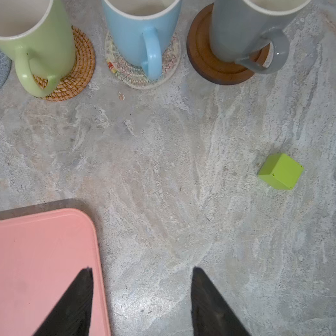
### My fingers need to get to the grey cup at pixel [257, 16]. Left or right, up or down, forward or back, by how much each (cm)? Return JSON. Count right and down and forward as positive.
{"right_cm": 10.5, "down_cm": -10.4, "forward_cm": 16.5}

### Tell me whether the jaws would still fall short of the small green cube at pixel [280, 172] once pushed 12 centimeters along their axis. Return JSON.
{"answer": true}

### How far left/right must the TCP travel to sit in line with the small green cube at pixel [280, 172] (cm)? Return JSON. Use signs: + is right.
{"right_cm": 16.5}

